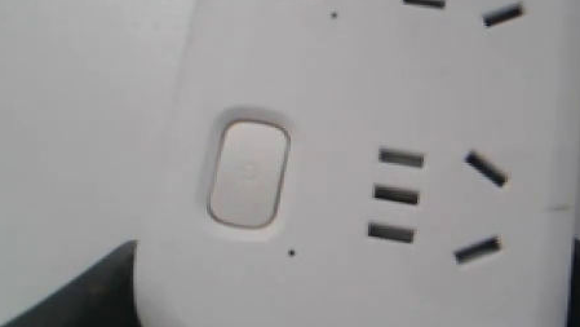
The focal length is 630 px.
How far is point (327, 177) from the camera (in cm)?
9.5
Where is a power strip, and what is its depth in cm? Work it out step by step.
Location: (357, 237)
Opposite edges: (173, 112), (578, 142)
Size in the image = √((578 − 173)² + (142 − 112)²) = 406 px
Real size ≈ 6.4 cm
Depth = focal length × real size / size in the image = 630 × 6.4 / 406 = 9.9 cm
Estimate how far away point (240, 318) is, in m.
0.09
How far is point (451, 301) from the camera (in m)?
0.09
